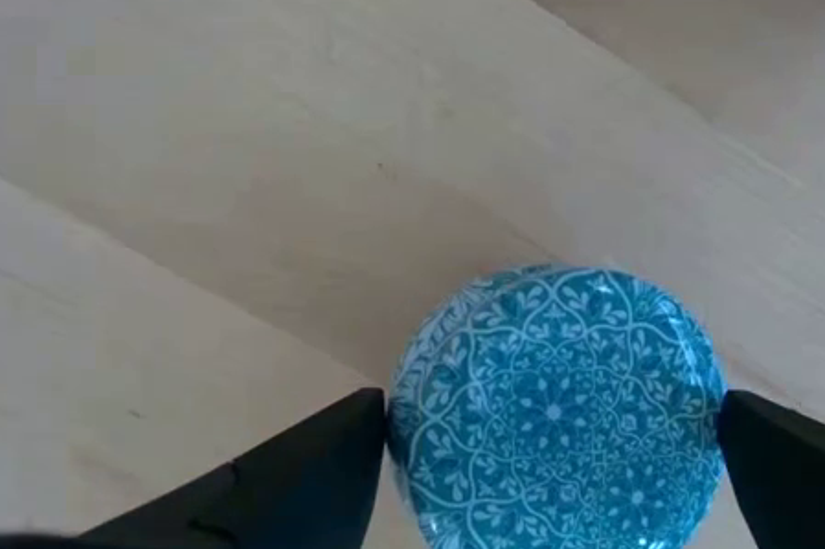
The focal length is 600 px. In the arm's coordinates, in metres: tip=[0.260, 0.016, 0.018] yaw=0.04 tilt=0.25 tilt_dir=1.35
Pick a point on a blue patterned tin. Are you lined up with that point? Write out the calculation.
Blue patterned tin: pixel (557, 437)
Where the gripper would land: (562, 415)
Error right in the image ≈ -0.002 m
Error up in the image ≈ 0.000 m
Image right, in the arm's axes = (cos(yaw), sin(yaw)) = (cos(0.04), sin(0.04)) = (0.999, 0.040)
Image up, in the arm's axes = (-sin(yaw), cos(yaw)) = (-0.040, 0.999)
Move = error right * image right + error up * image up = -0.002 * (0.999, 0.040) + 0.000 * (-0.040, 0.999) = (-0.002, 0.000) m
Goal = tip + move = (0.260, 0.016) + (-0.002, 0.000) = (0.258, 0.016) m
Length of the move = sqrt((-0.002)^2 + 0.000^2) = 0.002 m
Lined up (within 0.02 m)? 0.002 < 0.02, so yes
